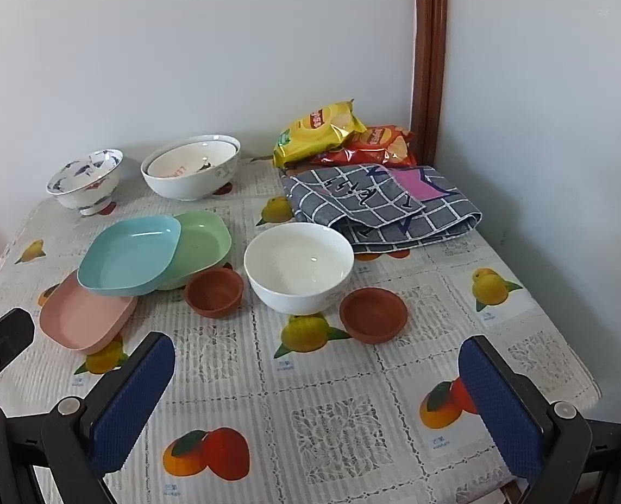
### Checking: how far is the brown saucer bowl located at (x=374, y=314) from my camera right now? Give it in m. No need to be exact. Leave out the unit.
0.36

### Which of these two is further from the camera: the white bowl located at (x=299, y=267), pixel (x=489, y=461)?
white bowl located at (x=299, y=267)

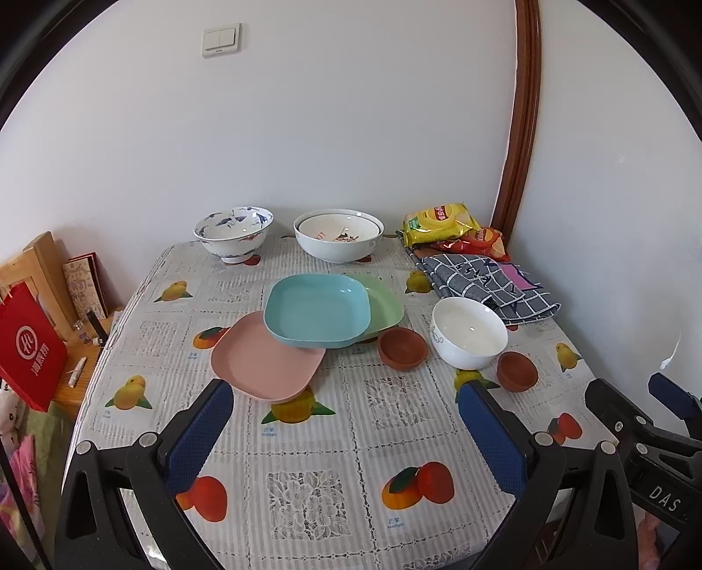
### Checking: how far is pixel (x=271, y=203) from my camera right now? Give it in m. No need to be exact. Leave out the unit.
0.62

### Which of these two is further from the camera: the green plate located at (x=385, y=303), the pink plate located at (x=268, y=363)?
green plate

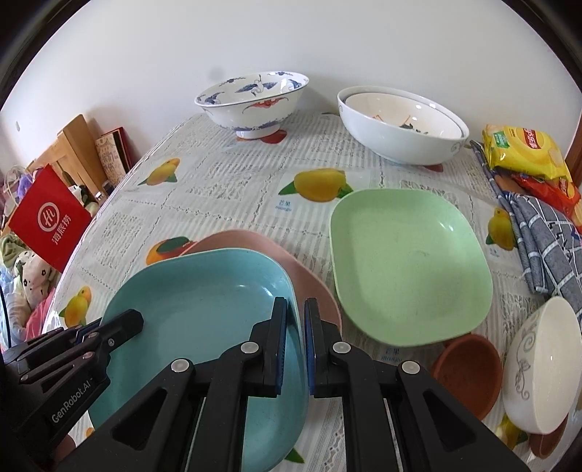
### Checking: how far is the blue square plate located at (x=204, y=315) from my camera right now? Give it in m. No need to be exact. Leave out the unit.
0.14

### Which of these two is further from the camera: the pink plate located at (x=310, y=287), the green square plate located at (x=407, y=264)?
green square plate

